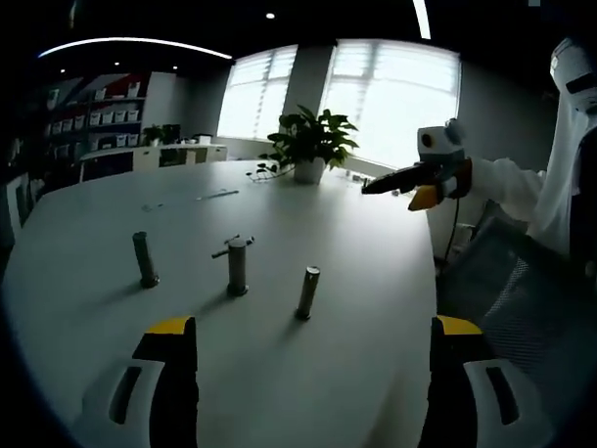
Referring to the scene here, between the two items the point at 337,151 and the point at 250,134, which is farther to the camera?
the point at 250,134

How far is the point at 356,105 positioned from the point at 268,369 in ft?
9.299

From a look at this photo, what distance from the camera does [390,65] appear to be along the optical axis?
1888 mm

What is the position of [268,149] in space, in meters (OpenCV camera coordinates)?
(-0.490, -1.209, 3.186)

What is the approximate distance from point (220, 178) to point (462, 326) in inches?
32.56

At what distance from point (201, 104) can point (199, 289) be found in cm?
554.4

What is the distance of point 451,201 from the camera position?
190.0cm

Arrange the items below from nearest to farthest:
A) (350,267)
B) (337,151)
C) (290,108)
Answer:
(350,267), (337,151), (290,108)

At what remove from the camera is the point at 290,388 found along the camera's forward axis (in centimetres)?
12.9

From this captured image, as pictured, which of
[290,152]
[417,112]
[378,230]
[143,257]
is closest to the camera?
[143,257]

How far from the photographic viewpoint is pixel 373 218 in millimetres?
609

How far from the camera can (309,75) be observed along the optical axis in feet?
8.157

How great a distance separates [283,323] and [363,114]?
2.698 meters

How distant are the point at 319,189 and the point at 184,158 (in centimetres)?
351.8

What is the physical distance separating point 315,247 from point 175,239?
0.248 m

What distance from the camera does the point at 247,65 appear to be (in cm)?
320.1

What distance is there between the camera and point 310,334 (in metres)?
0.191

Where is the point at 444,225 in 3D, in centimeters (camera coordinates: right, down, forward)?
(170.3, 0.4, 199.3)

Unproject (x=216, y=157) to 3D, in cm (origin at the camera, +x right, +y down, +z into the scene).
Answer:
(-131.8, -106.1, 303.7)

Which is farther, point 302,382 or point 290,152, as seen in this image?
point 290,152

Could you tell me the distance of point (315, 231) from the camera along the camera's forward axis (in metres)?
0.440

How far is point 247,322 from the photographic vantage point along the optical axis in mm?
191

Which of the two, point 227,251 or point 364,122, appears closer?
point 227,251
